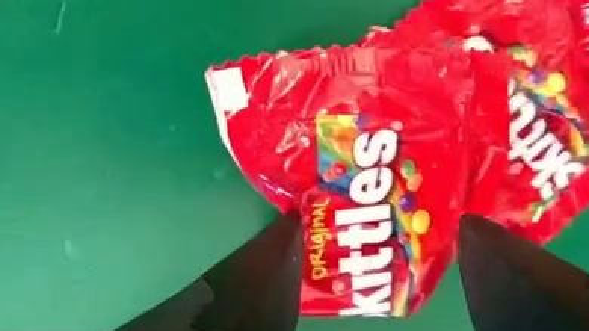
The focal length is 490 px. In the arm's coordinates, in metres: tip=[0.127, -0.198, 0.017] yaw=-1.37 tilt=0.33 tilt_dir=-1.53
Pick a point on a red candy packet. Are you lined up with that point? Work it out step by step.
Red candy packet: pixel (521, 6)
Where the gripper would land: (377, 226)
Offset right in the picture ≈ 0.036 m
Offset up in the picture ≈ 0.048 m
Picture right, in the arm's axes = (cos(yaw), sin(yaw)) = (cos(-1.37), sin(-1.37)) = (0.199, -0.980)
Picture up, in the arm's axes = (-sin(yaw), cos(yaw)) = (0.980, 0.199)
Move = offset right · picture right + offset up · picture up = 0.036 · (0.199, -0.980) + 0.048 · (0.980, 0.199) = (0.054, -0.026) m
Target = tip + move = (0.127, -0.198) + (0.054, -0.026) = (0.181, -0.224) m
Length of the move = √(0.054² + (-0.026)²) = 0.060 m
Lined up (within 0.02 m)? 0.060 ≥ 0.02, so no
